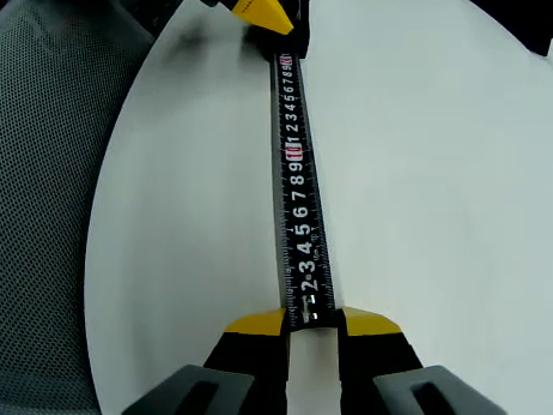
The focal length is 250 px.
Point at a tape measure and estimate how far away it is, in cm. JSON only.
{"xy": [304, 262], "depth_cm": 12.5}
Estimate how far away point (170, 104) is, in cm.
19.4
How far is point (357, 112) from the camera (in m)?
0.18
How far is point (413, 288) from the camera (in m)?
0.13
